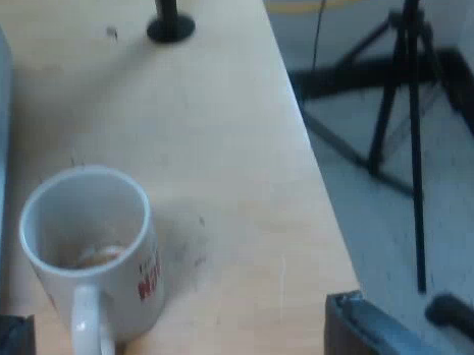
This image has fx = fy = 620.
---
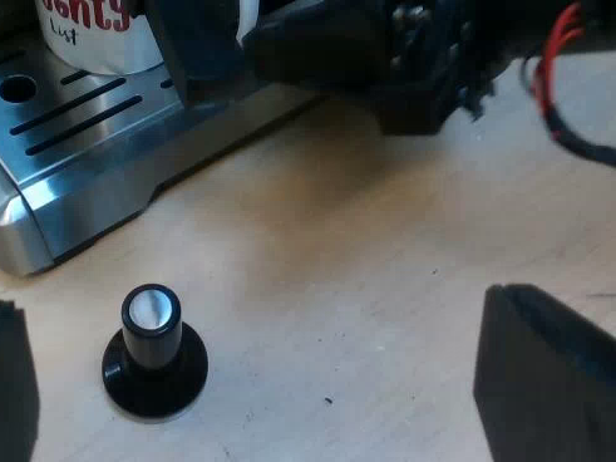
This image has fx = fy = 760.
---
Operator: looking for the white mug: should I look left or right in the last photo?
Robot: left
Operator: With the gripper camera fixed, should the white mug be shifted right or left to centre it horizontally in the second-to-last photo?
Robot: right
